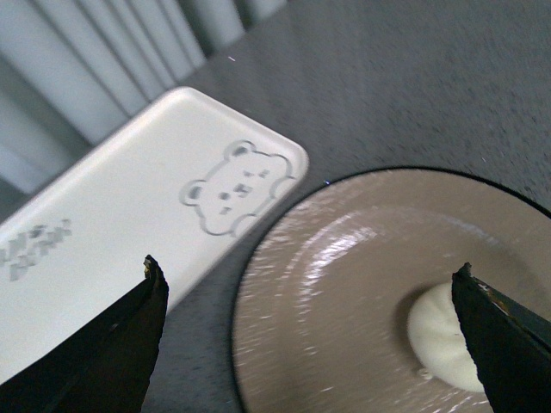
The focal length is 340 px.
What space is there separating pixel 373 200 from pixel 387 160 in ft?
0.26

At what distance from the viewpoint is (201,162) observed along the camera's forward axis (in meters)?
0.39

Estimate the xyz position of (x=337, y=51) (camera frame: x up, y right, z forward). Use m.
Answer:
(0.206, 0.081, 0.439)

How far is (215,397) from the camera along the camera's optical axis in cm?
24.5

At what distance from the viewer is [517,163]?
281 millimetres

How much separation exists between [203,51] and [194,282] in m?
0.37

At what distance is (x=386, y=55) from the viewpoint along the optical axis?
1.333 ft

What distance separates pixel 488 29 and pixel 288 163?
10.95 inches

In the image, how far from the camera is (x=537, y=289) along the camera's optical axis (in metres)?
0.20

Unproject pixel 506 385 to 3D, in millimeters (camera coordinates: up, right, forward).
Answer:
(-40, 54, 79)

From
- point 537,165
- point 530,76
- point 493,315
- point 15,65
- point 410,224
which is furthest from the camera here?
point 15,65

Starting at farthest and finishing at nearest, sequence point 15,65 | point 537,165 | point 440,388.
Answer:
point 15,65 > point 537,165 > point 440,388

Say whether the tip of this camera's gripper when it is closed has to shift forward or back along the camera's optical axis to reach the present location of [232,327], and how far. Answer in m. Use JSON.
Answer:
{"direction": "forward", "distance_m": 0.121}

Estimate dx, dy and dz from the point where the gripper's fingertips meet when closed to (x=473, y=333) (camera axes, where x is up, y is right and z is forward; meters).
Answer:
(-0.011, 0.043, -0.012)

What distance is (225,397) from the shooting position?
0.24m

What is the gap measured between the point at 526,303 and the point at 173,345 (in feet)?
0.81

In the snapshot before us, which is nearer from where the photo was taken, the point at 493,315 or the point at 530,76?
the point at 493,315

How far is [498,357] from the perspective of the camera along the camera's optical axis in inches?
3.19

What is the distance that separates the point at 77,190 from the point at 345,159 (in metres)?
0.33

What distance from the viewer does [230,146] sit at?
39.1cm

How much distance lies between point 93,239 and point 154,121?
18.3 centimetres

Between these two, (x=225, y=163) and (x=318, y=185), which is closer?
(x=318, y=185)

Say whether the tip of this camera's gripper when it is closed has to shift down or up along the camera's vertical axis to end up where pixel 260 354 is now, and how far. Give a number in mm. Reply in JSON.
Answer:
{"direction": "down", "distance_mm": 69}

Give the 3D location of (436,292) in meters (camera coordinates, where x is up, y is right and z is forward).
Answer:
(-0.051, 0.102, 0.217)

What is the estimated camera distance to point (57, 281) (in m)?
0.35

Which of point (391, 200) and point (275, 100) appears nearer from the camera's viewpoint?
point (391, 200)

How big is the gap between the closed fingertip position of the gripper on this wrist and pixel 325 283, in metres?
0.15
